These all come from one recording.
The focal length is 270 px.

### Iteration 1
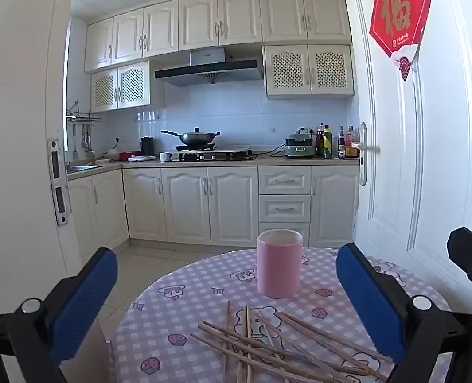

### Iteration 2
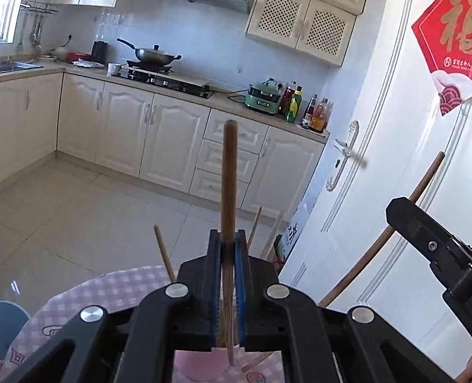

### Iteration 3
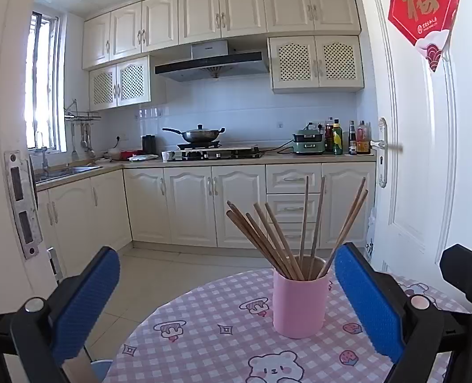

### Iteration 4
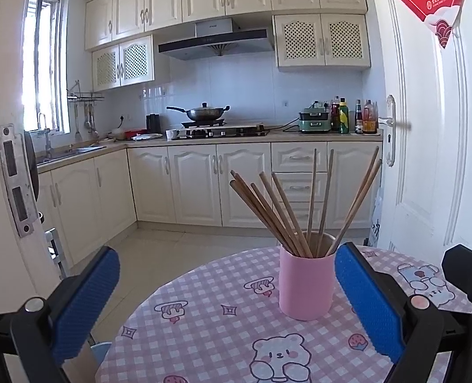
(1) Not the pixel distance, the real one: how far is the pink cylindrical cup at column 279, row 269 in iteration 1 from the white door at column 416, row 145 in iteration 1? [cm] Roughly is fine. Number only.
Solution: 51
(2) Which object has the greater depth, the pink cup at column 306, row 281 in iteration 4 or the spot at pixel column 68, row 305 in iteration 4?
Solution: pink cup at column 306, row 281 in iteration 4
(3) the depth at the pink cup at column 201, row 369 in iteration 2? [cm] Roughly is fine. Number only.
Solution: 29
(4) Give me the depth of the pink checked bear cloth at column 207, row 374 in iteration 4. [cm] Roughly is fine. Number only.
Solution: 27
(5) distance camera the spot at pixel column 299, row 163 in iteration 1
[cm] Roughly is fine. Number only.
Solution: 200
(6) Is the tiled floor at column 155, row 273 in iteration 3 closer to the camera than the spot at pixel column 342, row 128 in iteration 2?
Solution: no
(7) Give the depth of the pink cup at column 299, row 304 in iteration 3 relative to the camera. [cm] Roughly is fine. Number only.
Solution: 35
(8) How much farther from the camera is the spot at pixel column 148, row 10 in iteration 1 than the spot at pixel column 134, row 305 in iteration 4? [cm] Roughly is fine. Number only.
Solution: 71
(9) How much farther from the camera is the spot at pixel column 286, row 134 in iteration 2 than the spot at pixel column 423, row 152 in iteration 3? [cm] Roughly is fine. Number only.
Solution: 115
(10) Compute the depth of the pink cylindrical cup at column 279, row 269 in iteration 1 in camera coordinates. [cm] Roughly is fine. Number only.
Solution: 46
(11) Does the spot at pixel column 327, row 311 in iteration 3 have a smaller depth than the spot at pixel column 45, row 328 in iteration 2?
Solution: no
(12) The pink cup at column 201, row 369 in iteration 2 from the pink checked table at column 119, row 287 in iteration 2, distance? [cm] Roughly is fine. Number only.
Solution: 20
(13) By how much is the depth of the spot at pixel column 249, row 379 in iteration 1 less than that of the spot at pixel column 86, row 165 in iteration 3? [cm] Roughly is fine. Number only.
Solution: 199
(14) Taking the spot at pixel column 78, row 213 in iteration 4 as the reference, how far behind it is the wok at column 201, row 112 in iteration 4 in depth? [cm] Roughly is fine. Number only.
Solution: 55
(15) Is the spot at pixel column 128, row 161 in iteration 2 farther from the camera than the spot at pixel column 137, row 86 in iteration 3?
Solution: no
